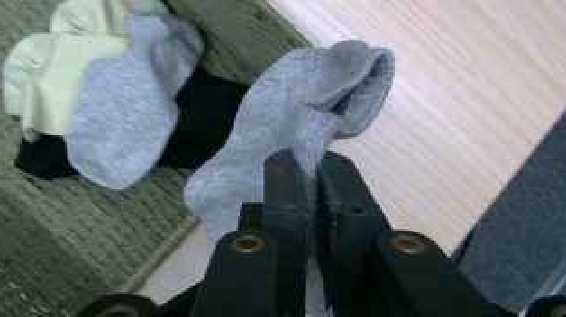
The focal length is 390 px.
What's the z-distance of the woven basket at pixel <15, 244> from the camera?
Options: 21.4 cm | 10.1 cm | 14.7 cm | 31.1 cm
31.1 cm

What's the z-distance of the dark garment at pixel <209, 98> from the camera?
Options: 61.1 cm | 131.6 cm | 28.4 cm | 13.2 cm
28.4 cm

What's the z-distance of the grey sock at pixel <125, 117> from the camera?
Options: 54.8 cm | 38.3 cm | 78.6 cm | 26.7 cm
26.7 cm

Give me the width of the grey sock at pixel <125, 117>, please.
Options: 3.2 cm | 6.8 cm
6.8 cm

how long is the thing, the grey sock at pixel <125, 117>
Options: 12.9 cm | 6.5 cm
12.9 cm

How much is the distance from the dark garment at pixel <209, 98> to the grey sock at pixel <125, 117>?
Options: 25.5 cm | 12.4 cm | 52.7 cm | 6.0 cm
6.0 cm

